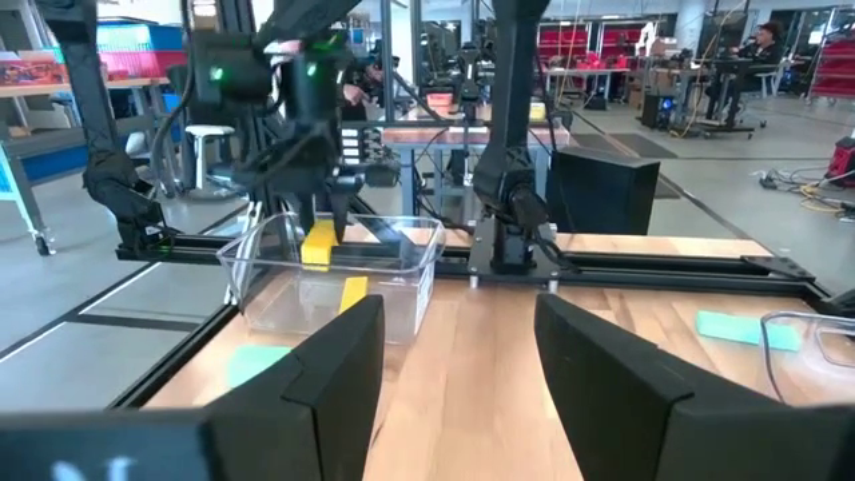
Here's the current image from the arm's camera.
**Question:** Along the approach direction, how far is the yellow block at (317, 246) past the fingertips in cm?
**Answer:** 37.7

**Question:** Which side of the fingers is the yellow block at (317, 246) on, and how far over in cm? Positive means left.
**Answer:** 13.8

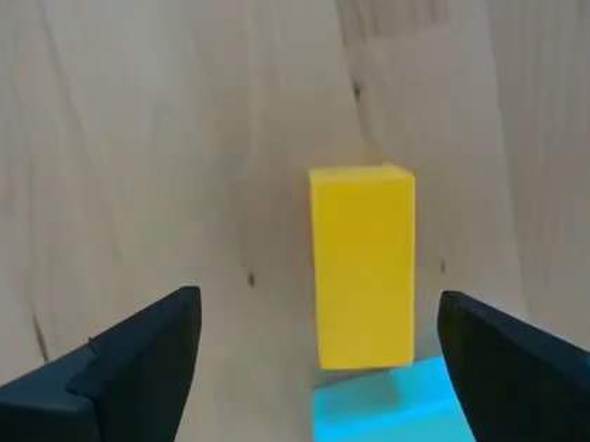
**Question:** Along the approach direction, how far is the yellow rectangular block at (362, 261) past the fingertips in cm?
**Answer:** 3.2

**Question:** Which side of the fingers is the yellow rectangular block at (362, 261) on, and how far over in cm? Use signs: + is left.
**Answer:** -1.7

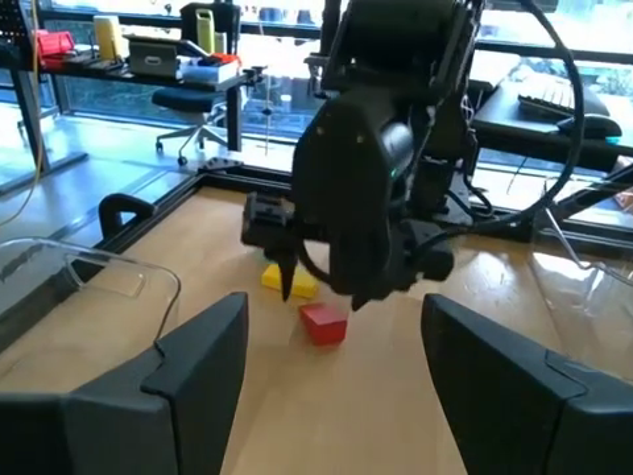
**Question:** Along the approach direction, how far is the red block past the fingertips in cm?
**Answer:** 26.7

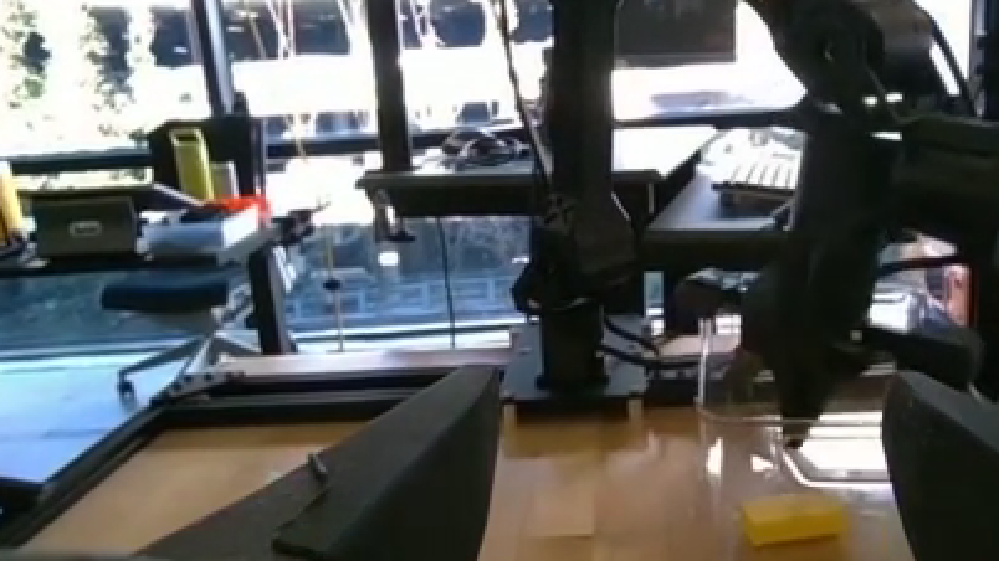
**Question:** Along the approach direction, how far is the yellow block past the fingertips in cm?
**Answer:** 33.2

